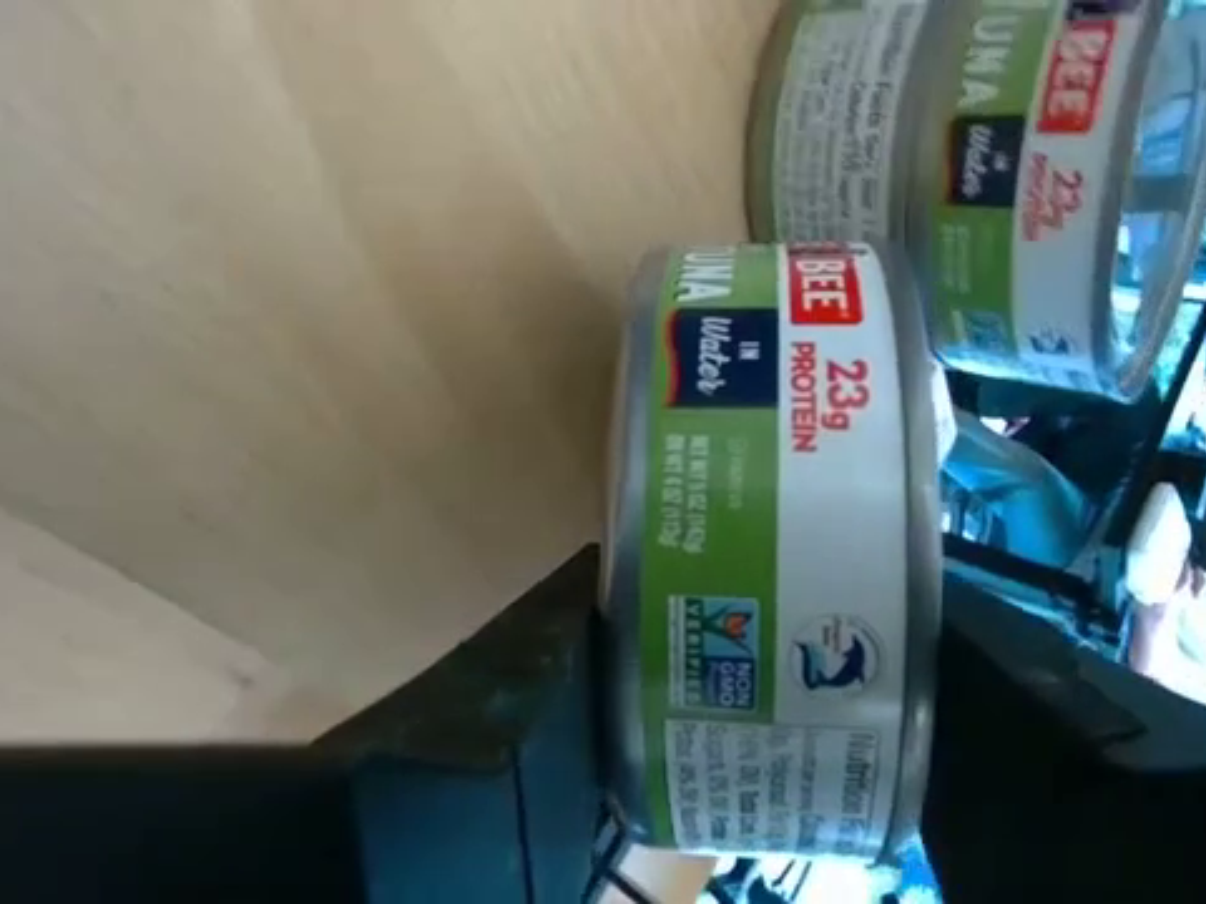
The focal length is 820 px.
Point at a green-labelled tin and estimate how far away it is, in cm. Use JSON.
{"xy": [775, 543], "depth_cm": 7.9}
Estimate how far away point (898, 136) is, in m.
0.134
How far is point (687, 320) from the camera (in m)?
0.089
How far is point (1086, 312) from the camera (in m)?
0.131
